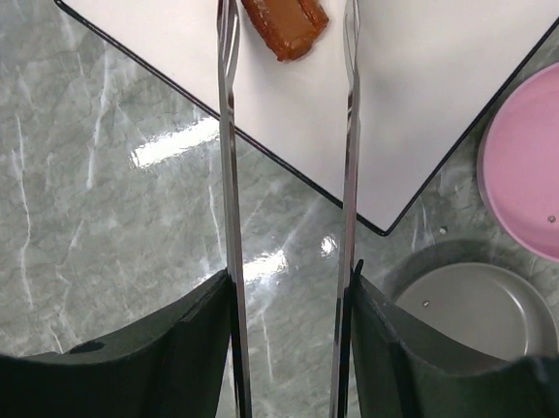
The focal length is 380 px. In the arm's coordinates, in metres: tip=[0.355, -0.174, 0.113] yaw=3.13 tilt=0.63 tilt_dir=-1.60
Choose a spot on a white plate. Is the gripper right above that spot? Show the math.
White plate: at (434, 68)
Where the gripper would land: (297, 222)
Error right in the picture: about 0.075 m
Error up in the picture: about 0.092 m
Picture right, in the arm's axes = (cos(yaw), sin(yaw)) = (cos(3.13), sin(3.13)) = (-1.000, 0.012)
Picture up, in the arm's axes = (-sin(yaw), cos(yaw)) = (-0.012, -1.000)
Move = error right * picture right + error up * picture up = 0.075 * (-1.000, 0.012) + 0.092 * (-0.012, -1.000) = (-0.076, -0.091) m
Goal = tip + move = (0.355, -0.174) + (-0.076, -0.091) = (0.279, -0.265) m
Length of the move = sqrt((-0.076)^2 + (-0.091)^2) = 0.119 m
Lined up (within 0.02 m)? 0.119 >= 0.02, so no
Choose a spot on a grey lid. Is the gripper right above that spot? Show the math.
Grey lid: at (478, 310)
Where the gripper would land: (297, 222)
Error right in the picture: about 0.122 m
Error up in the picture: about -0.058 m
Picture right, in the arm's axes = (cos(yaw), sin(yaw)) = (cos(3.13), sin(3.13)) = (-1.000, 0.012)
Picture up, in the arm's axes = (-sin(yaw), cos(yaw)) = (-0.012, -1.000)
Move = error right * picture right + error up * picture up = 0.122 * (-1.000, 0.012) + (-0.058) * (-0.012, -1.000) = (-0.121, 0.059) m
Goal = tip + move = (0.355, -0.174) + (-0.121, 0.059) = (0.234, -0.115) m
Length of the move = sqrt((-0.121)^2 + 0.059^2) = 0.135 m
Lined up (within 0.02 m)? 0.135 >= 0.02, so no
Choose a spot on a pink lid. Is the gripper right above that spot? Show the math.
Pink lid: at (550, 164)
Where the gripper would land: (297, 222)
Error right in the picture: about 0.152 m
Error up in the picture: about 0.040 m
Picture right, in the arm's axes = (cos(yaw), sin(yaw)) = (cos(3.13), sin(3.13)) = (-1.000, 0.012)
Picture up, in the arm's axes = (-sin(yaw), cos(yaw)) = (-0.012, -1.000)
Move = error right * picture right + error up * picture up = 0.152 * (-1.000, 0.012) + 0.040 * (-0.012, -1.000) = (-0.152, -0.038) m
Goal = tip + move = (0.355, -0.174) + (-0.152, -0.038) = (0.203, -0.212) m
Length of the move = sqrt((-0.152)^2 + (-0.038)^2) = 0.157 m
Lined up (within 0.02 m)? 0.157 >= 0.02, so no
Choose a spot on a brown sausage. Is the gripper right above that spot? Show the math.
Brown sausage: at (286, 14)
Where the gripper would land: (297, 222)
Error right in the picture: about -0.006 m
Error up in the picture: about 0.115 m
Picture right, in the arm's axes = (cos(yaw), sin(yaw)) = (cos(3.13), sin(3.13)) = (-1.000, 0.012)
Picture up, in the arm's axes = (-sin(yaw), cos(yaw)) = (-0.012, -1.000)
Move = error right * picture right + error up * picture up = -0.006 * (-1.000, 0.012) + 0.115 * (-0.012, -1.000) = (0.005, -0.115) m
Goal = tip + move = (0.355, -0.174) + (0.005, -0.115) = (0.360, -0.289) m
Length of the move = sqrt(0.005^2 + (-0.115)^2) = 0.115 m
Lined up (within 0.02 m)? 0.115 >= 0.02, so no
